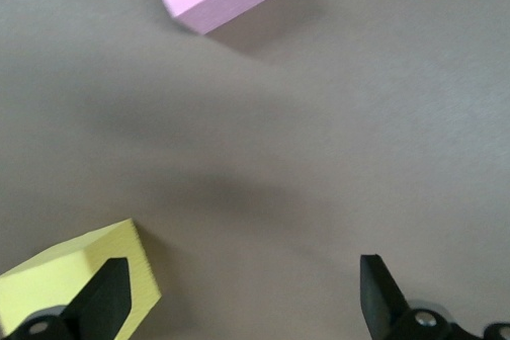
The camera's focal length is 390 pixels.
### If the gripper moves to the left, does it get farther from the skewed yellow block at <48, 280>? Format: JSON
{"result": false}

### If the gripper has to avoid the skewed yellow block at <48, 280>, which way should it move vertically in the image, up or down? Format: JSON
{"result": "up"}

